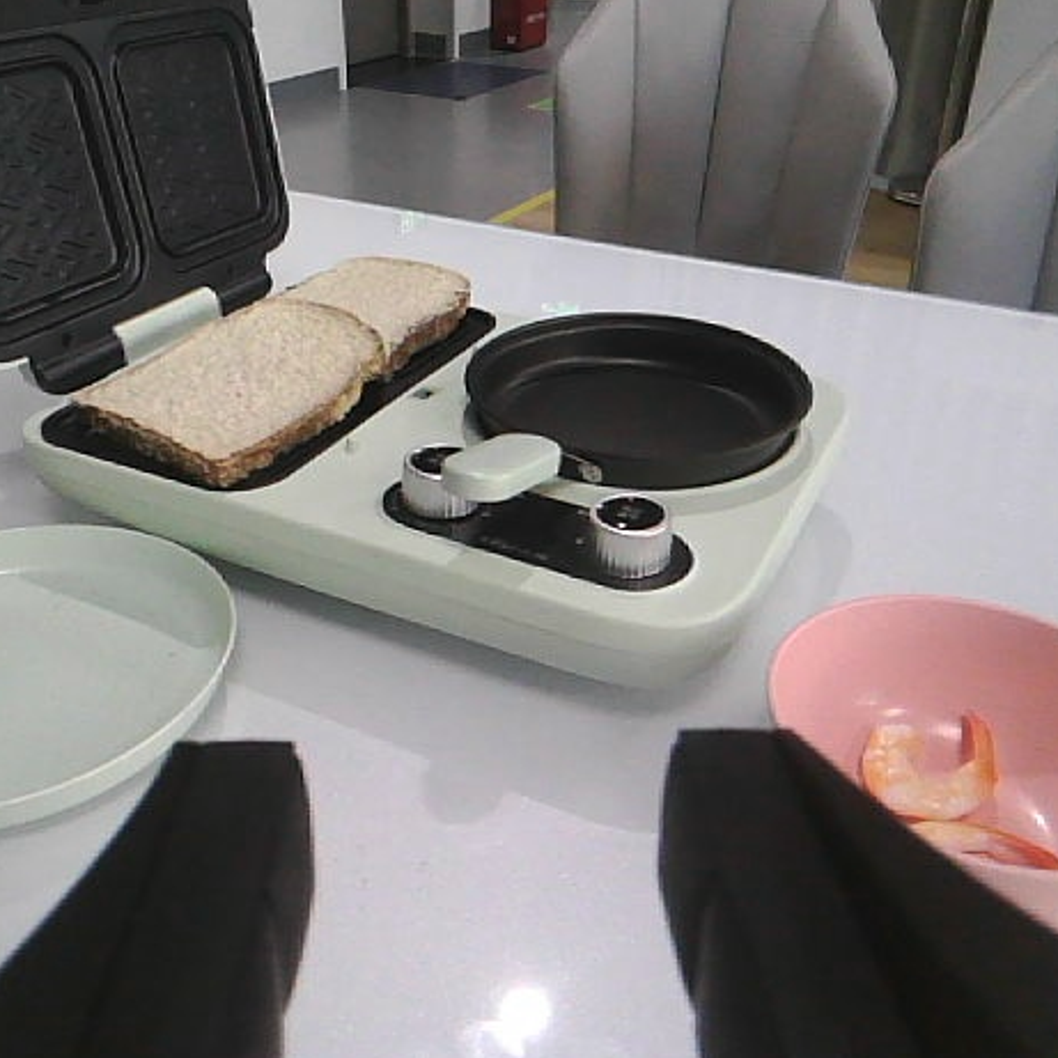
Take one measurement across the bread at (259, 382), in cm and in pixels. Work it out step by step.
Actual size ~ 13.4 cm
Opposite edges: (135, 448), (367, 327)
Size in pixels = sqrt((367 - 135)**2 + (448 - 327)**2) = 262 px
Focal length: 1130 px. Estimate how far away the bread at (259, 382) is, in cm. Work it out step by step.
Depth = focal length * actual size / size in pixels = 1130 * 13.4 / 262 = 57.8 cm
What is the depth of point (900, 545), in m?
0.559
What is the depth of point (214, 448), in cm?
49.4
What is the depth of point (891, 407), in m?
0.696
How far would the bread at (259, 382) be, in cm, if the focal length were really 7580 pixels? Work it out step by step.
Depth = focal length * actual size / size in pixels = 7580 * 13.4 / 262 = 387.7 cm
